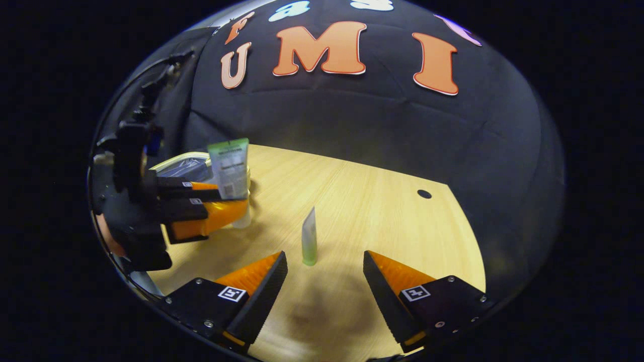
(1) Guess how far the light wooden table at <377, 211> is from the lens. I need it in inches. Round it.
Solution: 15 in
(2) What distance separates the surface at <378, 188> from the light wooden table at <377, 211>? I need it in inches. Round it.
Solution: 5 in
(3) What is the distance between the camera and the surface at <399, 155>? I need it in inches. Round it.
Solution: 22 in
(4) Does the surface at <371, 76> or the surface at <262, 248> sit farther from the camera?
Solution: the surface at <371, 76>
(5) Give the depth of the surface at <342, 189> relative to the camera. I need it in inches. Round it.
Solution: 19 in
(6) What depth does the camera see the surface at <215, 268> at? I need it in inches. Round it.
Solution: 8 in
